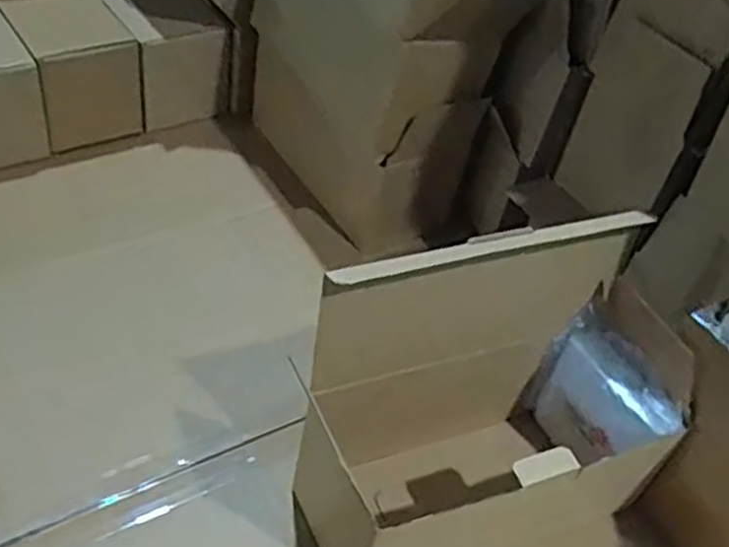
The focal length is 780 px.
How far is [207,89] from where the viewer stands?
0.764 m

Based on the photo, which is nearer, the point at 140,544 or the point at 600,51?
the point at 140,544

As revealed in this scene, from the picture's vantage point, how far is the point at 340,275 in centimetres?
39.1

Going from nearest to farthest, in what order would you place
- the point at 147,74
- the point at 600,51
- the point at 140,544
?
the point at 140,544 → the point at 600,51 → the point at 147,74

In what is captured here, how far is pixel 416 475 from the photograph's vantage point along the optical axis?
0.528 meters

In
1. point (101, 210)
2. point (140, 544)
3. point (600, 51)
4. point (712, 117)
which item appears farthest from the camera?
point (101, 210)

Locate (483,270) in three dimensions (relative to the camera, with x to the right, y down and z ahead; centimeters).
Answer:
(6.6, -0.1, 44.7)

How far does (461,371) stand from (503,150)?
250 millimetres

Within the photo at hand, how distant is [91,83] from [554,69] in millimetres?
396

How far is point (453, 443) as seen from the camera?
21.71 inches

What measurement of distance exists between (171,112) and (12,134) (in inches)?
6.11

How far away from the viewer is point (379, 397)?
0.481 meters

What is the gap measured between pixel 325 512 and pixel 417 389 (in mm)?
94

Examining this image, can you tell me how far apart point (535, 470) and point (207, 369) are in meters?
0.246

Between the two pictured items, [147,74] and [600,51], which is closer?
[600,51]

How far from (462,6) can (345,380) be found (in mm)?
268

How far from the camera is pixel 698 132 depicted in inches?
20.44

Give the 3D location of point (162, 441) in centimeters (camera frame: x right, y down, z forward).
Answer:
(-13.6, 11.2, 51.3)

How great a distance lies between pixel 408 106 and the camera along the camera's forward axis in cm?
58.5

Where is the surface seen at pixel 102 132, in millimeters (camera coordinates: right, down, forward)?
(-246, -132, 722)

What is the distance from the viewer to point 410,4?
515mm

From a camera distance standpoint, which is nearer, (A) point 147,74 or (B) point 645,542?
(B) point 645,542

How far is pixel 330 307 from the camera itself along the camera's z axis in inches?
16.00
